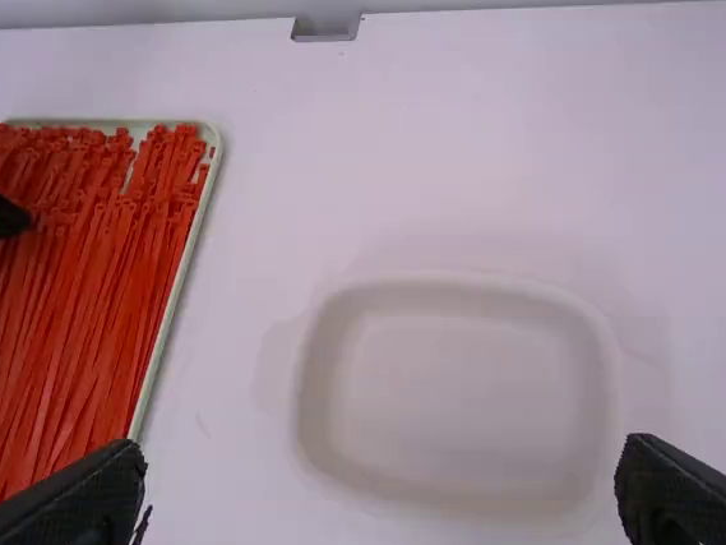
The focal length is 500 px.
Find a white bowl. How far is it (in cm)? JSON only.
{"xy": [457, 393], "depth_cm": 32.3}
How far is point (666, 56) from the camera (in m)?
0.382
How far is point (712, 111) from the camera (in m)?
0.358
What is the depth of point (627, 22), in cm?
40.0
